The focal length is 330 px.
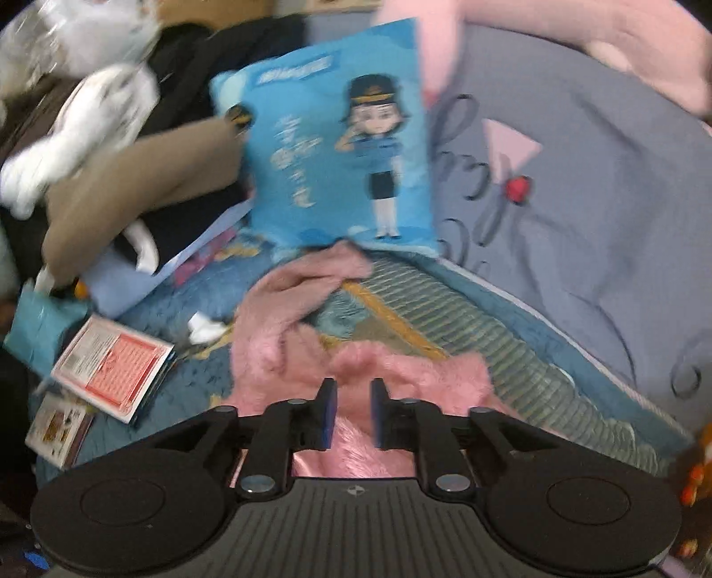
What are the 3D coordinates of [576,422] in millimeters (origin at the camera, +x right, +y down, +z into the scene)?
(312, 157, 376)

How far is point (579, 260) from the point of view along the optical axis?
420mm

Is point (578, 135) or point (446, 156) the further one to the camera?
point (446, 156)

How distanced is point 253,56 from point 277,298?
0.556m

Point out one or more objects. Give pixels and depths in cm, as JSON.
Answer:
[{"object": "blue cartoon pillow", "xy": [338, 147], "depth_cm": 47.1}]

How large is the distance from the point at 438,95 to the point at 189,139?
16.23 inches

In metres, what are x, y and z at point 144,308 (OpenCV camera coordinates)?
(-0.319, -0.004, 0.430)

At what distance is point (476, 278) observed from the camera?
0.541 m

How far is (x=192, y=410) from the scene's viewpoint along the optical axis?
335mm

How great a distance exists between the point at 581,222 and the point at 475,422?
0.474 metres

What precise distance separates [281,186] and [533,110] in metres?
0.432

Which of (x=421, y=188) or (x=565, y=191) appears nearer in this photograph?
(x=565, y=191)

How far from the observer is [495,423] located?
0.260 feet

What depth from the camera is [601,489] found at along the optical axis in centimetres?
4.3

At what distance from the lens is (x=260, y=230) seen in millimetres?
556

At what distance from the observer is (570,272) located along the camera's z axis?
434 millimetres

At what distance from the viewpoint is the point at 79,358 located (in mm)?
328

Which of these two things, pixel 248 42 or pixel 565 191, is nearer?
pixel 565 191
